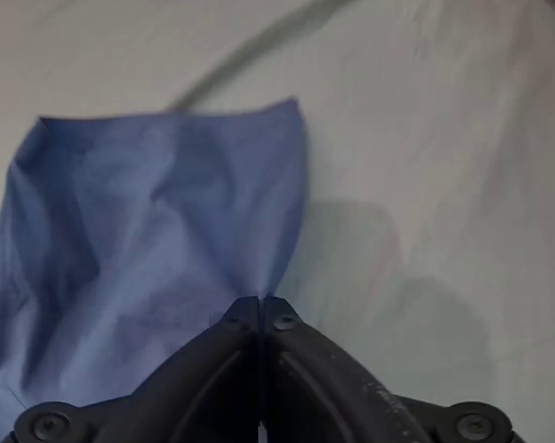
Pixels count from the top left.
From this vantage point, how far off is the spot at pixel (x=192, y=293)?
approx. 122 millimeters
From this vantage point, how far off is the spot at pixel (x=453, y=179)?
approx. 142 millimeters
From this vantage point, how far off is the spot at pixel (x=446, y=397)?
approx. 108 millimeters
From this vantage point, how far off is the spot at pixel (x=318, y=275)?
approx. 129 millimeters
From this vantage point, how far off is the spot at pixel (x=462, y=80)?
approx. 166 millimeters
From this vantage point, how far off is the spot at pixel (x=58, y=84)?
approx. 175 millimeters
